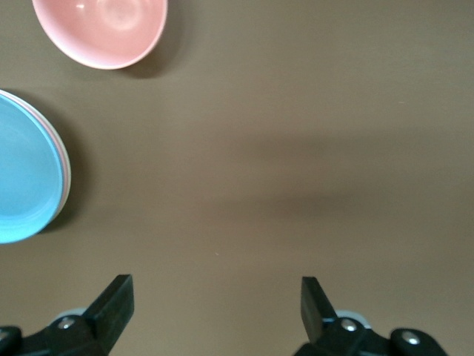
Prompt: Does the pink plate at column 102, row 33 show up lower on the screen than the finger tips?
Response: No

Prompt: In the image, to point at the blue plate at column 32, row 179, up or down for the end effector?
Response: Up

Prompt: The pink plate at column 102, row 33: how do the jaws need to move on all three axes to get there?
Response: 151 millimetres to the left / 212 millimetres up / 205 millimetres forward

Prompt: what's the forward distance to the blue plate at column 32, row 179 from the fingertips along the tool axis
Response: Approx. 221 millimetres

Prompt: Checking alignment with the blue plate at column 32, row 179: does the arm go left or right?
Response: Left

